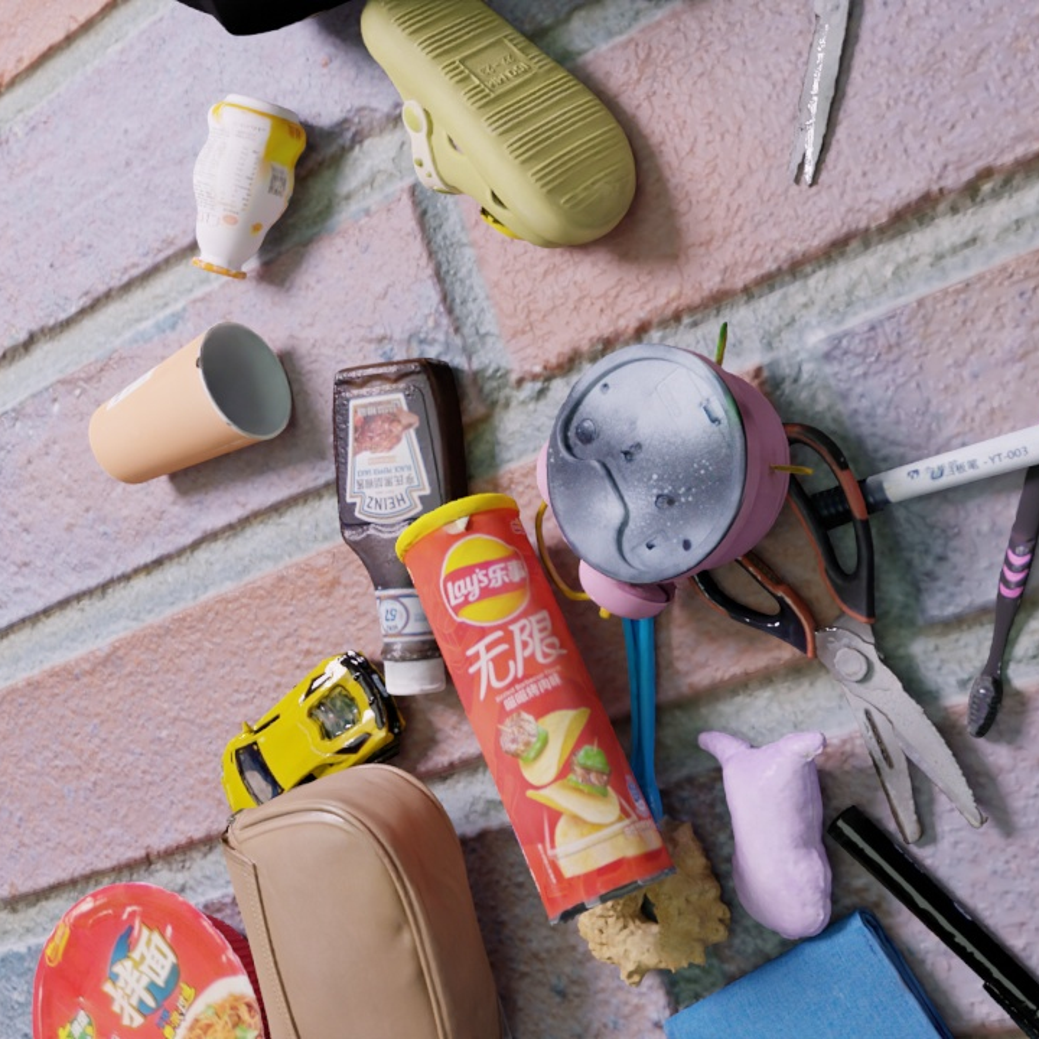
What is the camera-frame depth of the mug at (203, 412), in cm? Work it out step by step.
Edge pixels: (89, 442), (287, 373)
Actual size parallel to the image plane ≈ 13.5 cm
Size in pixels = √((287 − 89)² + (442 − 373)²) = 210 px
Focal length ≈ 1320 px
Distance from the camera = focal length × actual size ÷ size in pixels = 1320 × 13.5 ÷ 210 = 84.9 cm
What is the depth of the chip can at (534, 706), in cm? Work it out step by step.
Edge pixels: (447, 502), (613, 897)
Actual size parallel to the image plane ≈ 22.4 cm
Size in pixels = √((613 − 447)² + (897 − 502)²) = 428 px
Distance from the camera = focal length × actual size ÷ size in pixels = 1320 × 22.4 ÷ 428 = 69.1 cm
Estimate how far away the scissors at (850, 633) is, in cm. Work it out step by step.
Edge pixels: (788, 468), (921, 833)
Actual size parallel to the image plane ≈ 19.5 cm
Size in pixels = √((921 − 788)² + (833 − 468)²) = 388 px
Distance from the camera = focal length × actual size ÷ size in pixels = 1320 × 19.5 ÷ 388 = 66.3 cm
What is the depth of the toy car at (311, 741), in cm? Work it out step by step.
Edge pixels: (221, 776), (398, 709)
Actual size parallel to the image plane ≈ 11.8 cm
Size in pixels = √((398 − 221)² + (776 − 709)²) = 189 px
Distance from the camera = focal length × actual size ÷ size in pixels = 1320 × 11.8 ÷ 189 = 82.4 cm
